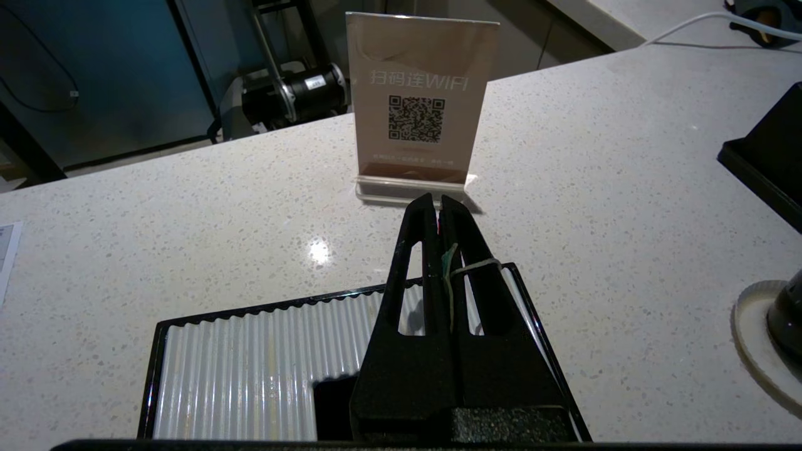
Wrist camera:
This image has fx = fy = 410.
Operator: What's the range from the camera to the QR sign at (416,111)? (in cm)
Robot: About 32.4 cm from the camera.
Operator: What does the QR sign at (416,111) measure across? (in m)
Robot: Around 0.043 m, I'd say.
